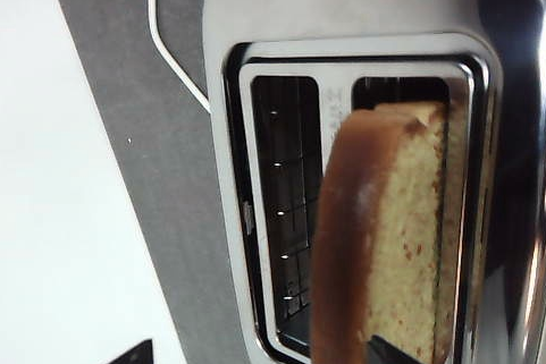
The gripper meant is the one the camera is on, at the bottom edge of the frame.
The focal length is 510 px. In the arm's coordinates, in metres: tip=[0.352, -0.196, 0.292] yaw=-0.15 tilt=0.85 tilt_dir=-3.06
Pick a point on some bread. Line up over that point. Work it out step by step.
Bread: pixel (377, 254)
Going straight down, the gripper lands at: (359, 293)
Error right in the image ≈ 0.001 m
Error up in the image ≈ 0.011 m
Image right, in the arm's axes = (cos(yaw), sin(yaw)) = (cos(-0.15), sin(-0.15)) = (0.989, -0.149)
Image up, in the arm's axes = (-sin(yaw), cos(yaw)) = (0.149, 0.989)
Move = error right × image right + error up × image up = 0.001 × (0.989, -0.149) + 0.011 × (0.149, 0.989) = (0.003, 0.011) m
Target = tip + move = (0.352, -0.196) + (0.003, 0.011) = (0.355, -0.185) m
Distance to move = √(0.003² + 0.011²) = 0.011 m
Lined up to begin with (within 0.02 m)? 0.011 < 0.02, so yes
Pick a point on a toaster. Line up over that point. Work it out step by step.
Toaster: pixel (515, 51)
Going straight down, the gripper lands at: (359, 293)
Error right in the image ≈ 0.009 m
Error up in the image ≈ 0.064 m
Image right, in the arm's axes = (cos(yaw), sin(yaw)) = (cos(-0.15), sin(-0.15)) = (0.989, -0.149)
Image up, in the arm's axes = (-sin(yaw), cos(yaw)) = (0.149, 0.989)
Move = error right × image right + error up × image up = 0.009 × (0.989, -0.149) + 0.064 × (0.149, 0.989) = (0.018, 0.062) m
Target = tip + move = (0.352, -0.196) + (0.018, 0.062) = (0.370, -0.134) m
Distance to move = √(0.018² + 0.062²) = 0.065 m
Lined up to begin with (within 0.02 m)? 0.065 ≥ 0.02, so no
